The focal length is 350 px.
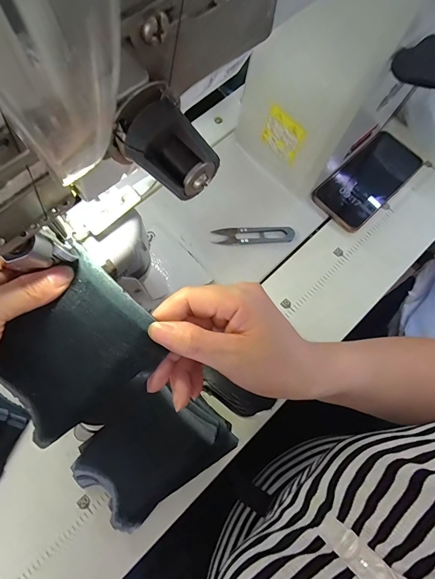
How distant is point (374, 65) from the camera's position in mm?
274

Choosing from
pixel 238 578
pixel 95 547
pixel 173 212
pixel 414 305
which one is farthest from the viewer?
pixel 414 305

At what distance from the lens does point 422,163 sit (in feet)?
1.590

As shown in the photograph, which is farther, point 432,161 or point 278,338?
point 432,161

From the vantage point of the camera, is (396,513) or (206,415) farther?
(206,415)

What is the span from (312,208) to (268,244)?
0.082m

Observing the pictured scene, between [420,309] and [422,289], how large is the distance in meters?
0.041

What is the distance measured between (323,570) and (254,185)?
1.268 ft

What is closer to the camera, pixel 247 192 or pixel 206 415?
pixel 206 415

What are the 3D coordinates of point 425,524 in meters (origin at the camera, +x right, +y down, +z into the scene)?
(0.112, 0.127, 0.186)

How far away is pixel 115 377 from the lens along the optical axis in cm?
22.8

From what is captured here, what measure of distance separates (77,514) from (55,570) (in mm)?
46

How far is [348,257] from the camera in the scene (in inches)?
17.40

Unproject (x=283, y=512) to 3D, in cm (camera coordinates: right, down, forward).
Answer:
(4.8, 16.1, 24.9)

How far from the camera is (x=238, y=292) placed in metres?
0.224

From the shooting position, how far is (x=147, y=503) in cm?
32.6

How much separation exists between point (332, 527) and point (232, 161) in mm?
400

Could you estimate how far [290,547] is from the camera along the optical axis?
0.222 meters

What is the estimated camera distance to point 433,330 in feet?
1.839

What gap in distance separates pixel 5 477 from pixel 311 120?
0.480 m

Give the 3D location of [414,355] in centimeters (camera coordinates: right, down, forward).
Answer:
(18.3, 6.1, 32.0)

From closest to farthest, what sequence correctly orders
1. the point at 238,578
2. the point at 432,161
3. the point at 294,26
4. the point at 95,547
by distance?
the point at 238,578 → the point at 294,26 → the point at 95,547 → the point at 432,161

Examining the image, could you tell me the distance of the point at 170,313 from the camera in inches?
8.97
